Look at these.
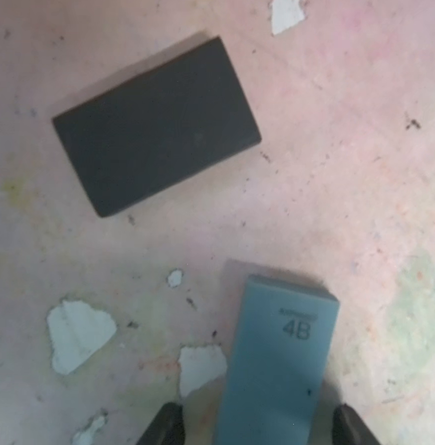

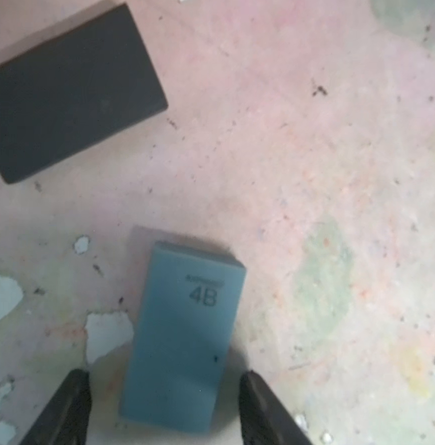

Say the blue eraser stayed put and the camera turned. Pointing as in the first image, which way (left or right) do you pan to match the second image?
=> right
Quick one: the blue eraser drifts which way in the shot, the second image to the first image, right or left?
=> right
